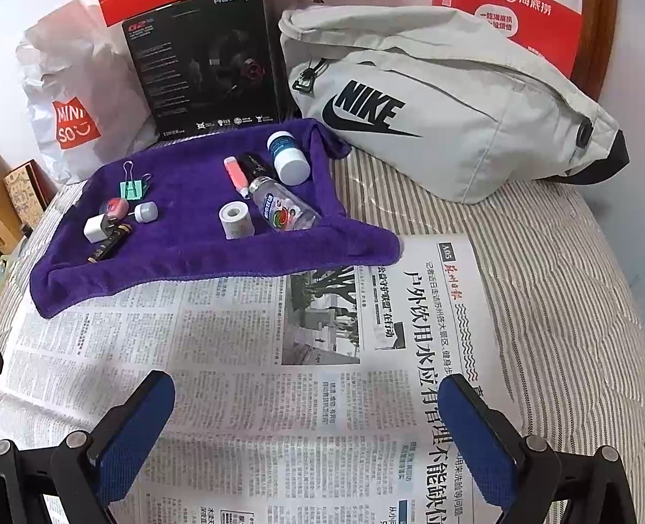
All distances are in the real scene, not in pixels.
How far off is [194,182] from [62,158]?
0.924 feet

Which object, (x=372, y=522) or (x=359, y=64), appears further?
(x=359, y=64)

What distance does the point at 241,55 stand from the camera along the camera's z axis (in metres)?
0.350

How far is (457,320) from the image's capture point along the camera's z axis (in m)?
0.235

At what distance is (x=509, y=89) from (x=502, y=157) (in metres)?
0.070

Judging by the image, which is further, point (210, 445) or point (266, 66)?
point (266, 66)

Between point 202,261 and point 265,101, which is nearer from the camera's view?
point 202,261

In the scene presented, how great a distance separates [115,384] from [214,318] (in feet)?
0.367

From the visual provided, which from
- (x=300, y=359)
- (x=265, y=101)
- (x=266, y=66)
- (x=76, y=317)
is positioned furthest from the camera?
(x=265, y=101)

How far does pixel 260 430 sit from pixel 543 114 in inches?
13.91

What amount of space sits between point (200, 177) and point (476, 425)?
1.279ft

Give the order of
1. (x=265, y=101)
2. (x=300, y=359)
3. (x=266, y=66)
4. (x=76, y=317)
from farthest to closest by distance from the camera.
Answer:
(x=265, y=101)
(x=266, y=66)
(x=76, y=317)
(x=300, y=359)

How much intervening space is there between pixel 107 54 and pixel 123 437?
0.513 m

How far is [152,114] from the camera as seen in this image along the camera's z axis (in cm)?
40.8

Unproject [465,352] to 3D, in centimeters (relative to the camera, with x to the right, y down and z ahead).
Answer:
(11.4, 7.0, 21.9)

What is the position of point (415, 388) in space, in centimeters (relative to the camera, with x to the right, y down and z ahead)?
(6.9, 9.1, 20.6)

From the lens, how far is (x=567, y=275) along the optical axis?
264 mm

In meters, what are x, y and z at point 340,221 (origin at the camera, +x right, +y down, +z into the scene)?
(0.015, -0.034, 0.255)

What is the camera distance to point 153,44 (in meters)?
0.312

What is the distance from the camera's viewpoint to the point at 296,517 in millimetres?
150

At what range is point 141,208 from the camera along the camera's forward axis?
0.311m

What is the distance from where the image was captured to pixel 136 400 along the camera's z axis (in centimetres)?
7.7

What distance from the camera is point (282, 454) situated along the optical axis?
0.171 meters
